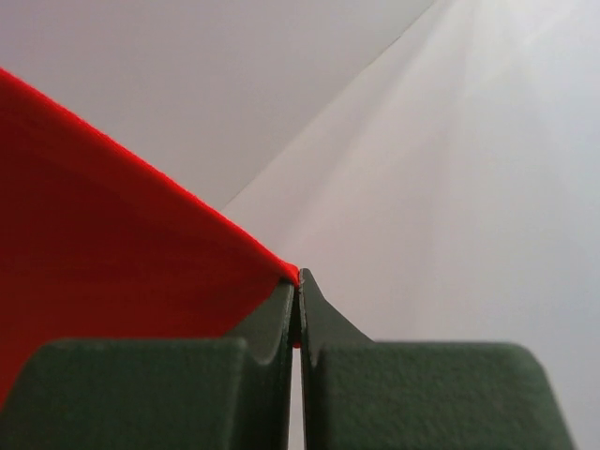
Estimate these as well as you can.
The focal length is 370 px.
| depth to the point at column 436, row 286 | 39.1 cm. |
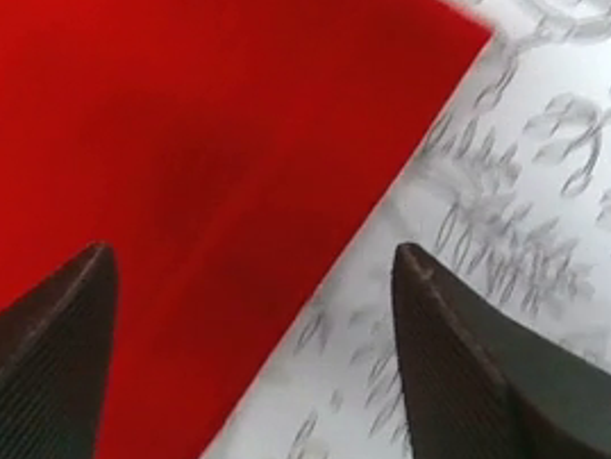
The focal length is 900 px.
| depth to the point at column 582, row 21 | 16.3 cm. |
